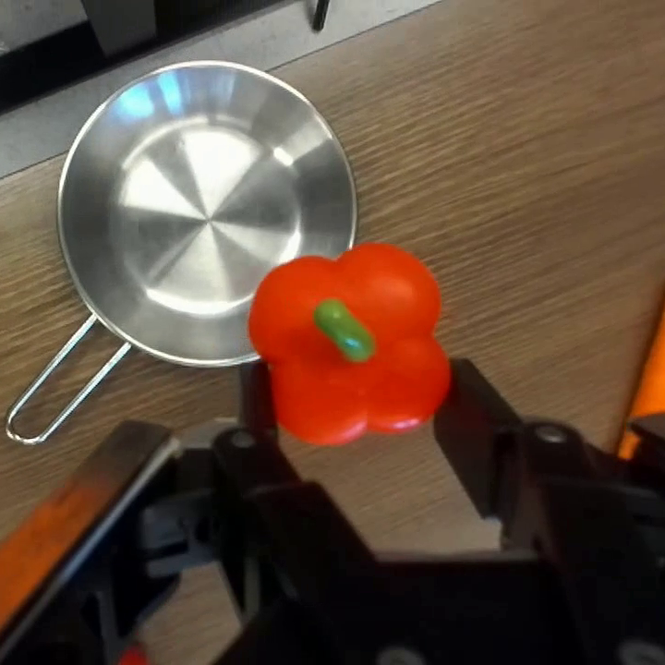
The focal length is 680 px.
Before I do anything, I need to know how wide the orange pepper located at (346, 310) is.
Options: 3.8in | 1.6in | 2.4in | 6.0in
-> 1.6in
Could you estimate how far the silver pan is from the camera?
Options: 25.9in | 6.3in | 3.1in | 12.8in
-> 12.8in
Estimate depth: the orange pepper located at (346, 310).
Options: 5.5in | 3.2in | 1.8in
-> 5.5in
